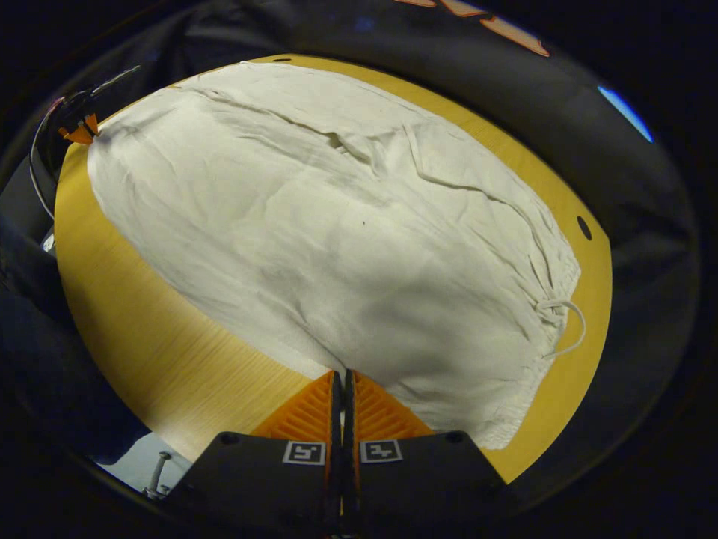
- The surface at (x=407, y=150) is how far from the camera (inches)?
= 9.2
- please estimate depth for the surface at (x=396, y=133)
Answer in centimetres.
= 24.2
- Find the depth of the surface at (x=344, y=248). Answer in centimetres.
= 17.4
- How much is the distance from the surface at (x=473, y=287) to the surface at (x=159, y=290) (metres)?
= 0.255
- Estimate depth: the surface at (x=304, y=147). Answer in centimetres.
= 20.4
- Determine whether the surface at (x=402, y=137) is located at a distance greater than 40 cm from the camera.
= No
